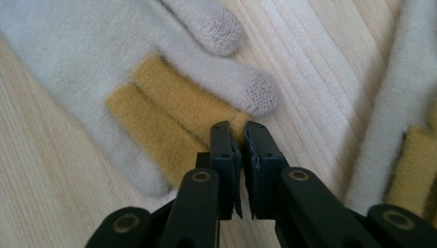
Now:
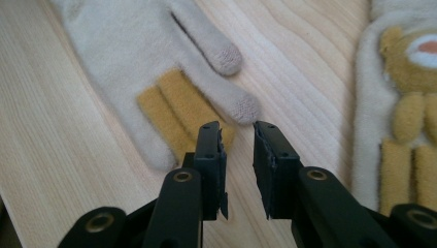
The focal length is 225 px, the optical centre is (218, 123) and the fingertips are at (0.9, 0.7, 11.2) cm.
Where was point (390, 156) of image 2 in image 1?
[414, 151]
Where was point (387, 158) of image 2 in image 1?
[409, 153]
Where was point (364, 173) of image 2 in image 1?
[372, 167]
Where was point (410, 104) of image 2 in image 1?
out of view
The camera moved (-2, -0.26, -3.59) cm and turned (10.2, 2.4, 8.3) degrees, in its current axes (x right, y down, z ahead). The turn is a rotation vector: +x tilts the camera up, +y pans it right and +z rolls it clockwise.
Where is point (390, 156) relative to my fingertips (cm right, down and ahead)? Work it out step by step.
Match in image 1: (414, 151)
Lens distortion: small
Corrected for the turn = (414, 151) rotated by (-10.2, -2.4, -8.3) degrees = (408, 163)
Parallax in x = 408 - 390 = 18 px
Pixels from centre = 408 - 218 = 190 px
Depth = (focal length * move right - pixels from centre * move ahead) / parallax = (225 * (-2) - 190 * (-3.59)) / 18 = (-450 - (-682.1)) / 18 = 232.1 / 18 = 12.9 cm
Right of the camera = (x - centre x) * depth / focal length = (390 - 218) * 12.9 / 225 = 9.9 cm
Down from the camera = (y - centre y) * depth / focal length = (156 - 123) * 12.9 / 225 = 1.9 cm
Offset = (right, down, depth) - fingertips = (9.9, 1.9, 12.9) - (0.9, 0.7, 11.2) = (9.0, 1.2, 1.7) cm
If I closed now, would that point be between the fingertips? no
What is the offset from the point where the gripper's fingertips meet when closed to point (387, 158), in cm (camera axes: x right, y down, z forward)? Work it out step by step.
Match in image 1: (409, 153)
Lens distortion: small
Corrected for the turn = (409, 153) rotated by (-10.2, -2.4, -8.3) degrees = (404, 166)
Parallax in x = 404 - 387 = 17 px
Pixels from centre = 404 - 218 = 186 px
Depth = (focal length * move right - pixels from centre * move ahead) / parallax = (225 * (-2) - 186 * (-3.59)) / 17 = (-450 - (-667.74)) / 17 = 217.74 / 17 = 12.8 cm
Right of the camera = (x - centre x) * depth / focal length = (387 - 218) * 12.8 / 225 = 9.6 cm
Down from the camera = (y - centre y) * depth / focal length = (158 - 123) * 12.8 / 225 = 2.0 cm
Offset = (right, down, depth) - fingertips = (9.6, 2.0, 12.8) - (0.9, 0.7, 11.2) = (8.7, 1.3, 1.6) cm
If I closed now, would that point be between the fingertips? no
